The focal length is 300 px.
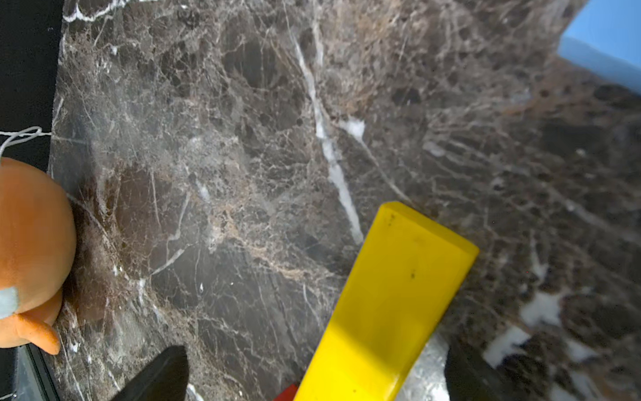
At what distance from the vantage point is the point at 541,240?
8.6 centimetres

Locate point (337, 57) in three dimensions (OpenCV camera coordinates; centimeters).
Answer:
(0.7, -5.4, 11.8)

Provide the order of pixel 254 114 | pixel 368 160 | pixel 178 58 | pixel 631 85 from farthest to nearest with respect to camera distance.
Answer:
pixel 178 58 > pixel 254 114 > pixel 368 160 > pixel 631 85

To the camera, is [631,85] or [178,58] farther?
[178,58]

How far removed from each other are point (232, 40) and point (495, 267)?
149 millimetres

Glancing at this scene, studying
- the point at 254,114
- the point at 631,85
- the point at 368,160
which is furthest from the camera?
the point at 254,114

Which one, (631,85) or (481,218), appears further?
(481,218)

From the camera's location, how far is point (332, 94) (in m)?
0.120

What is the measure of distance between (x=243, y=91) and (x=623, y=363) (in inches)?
6.37

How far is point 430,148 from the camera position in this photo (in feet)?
0.330

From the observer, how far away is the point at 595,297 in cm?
8.1

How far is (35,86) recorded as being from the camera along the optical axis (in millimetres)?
320

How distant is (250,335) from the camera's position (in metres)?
0.154

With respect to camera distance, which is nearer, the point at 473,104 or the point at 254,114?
the point at 473,104

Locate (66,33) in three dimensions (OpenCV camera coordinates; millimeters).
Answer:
(-248, -152, 277)

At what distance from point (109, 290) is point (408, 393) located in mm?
247

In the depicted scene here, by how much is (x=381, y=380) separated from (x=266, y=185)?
0.287ft

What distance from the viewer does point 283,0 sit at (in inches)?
5.15

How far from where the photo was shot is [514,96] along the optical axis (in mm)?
87

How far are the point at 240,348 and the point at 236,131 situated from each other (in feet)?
0.348

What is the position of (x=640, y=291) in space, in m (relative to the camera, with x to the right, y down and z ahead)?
(0.078, 0.020, 0.076)

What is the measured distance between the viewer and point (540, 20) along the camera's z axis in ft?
0.271
